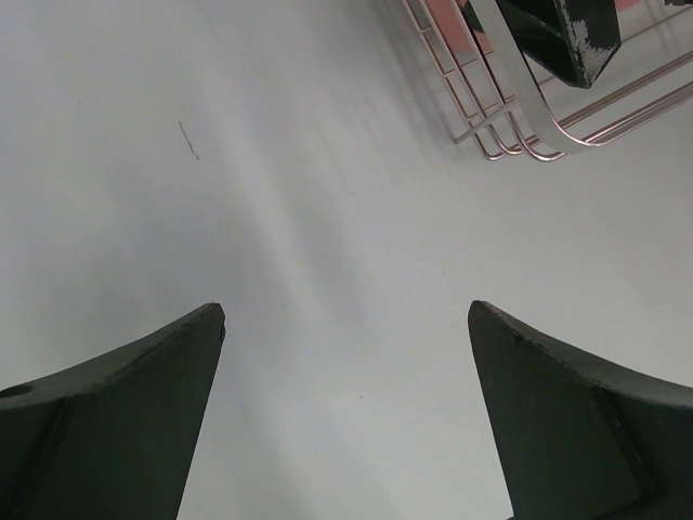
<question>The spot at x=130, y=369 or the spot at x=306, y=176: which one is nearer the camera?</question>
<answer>The spot at x=130, y=369</answer>
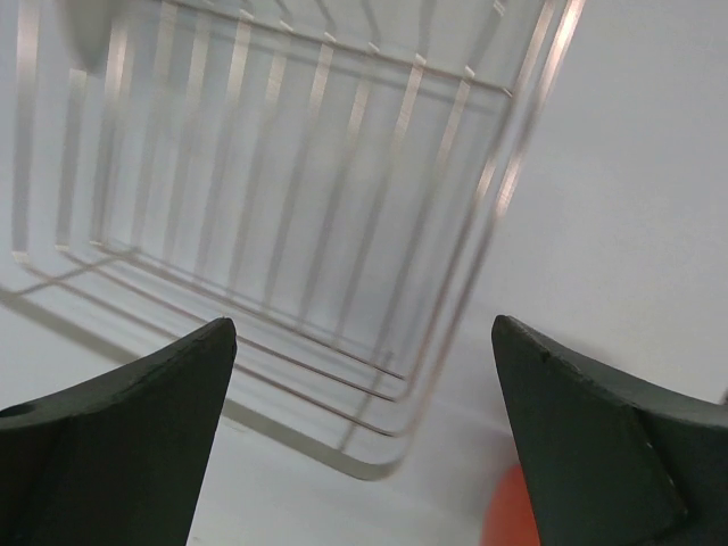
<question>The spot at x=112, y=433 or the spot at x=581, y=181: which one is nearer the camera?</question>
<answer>The spot at x=112, y=433</answer>
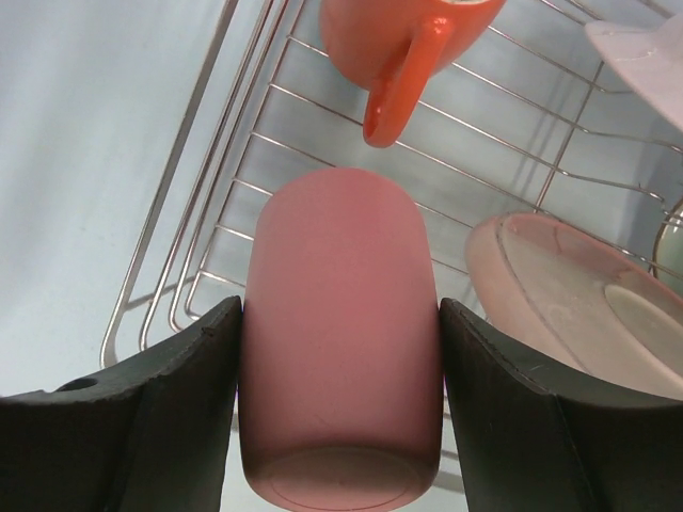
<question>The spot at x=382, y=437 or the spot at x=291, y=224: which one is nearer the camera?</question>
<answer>The spot at x=382, y=437</answer>
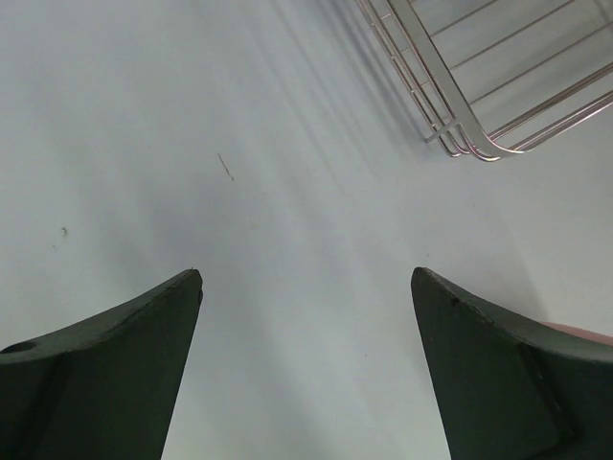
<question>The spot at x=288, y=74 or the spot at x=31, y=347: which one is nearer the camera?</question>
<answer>The spot at x=31, y=347</answer>
